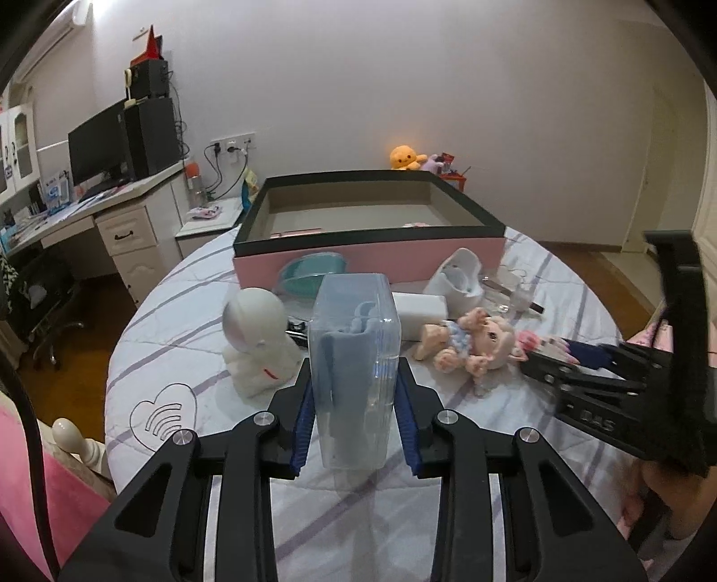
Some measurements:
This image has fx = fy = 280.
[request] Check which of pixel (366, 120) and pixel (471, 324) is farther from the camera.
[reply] Pixel (366, 120)
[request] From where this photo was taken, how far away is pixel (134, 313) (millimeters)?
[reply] Around 1223 mm
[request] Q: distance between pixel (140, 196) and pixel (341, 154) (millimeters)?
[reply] Around 949 mm
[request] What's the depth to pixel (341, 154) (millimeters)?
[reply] Around 1253 mm
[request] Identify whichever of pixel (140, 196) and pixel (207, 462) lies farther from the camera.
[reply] Pixel (140, 196)
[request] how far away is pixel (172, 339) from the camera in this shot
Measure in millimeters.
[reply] Around 201 mm
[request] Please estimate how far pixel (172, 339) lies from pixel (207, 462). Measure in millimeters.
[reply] Around 182 mm
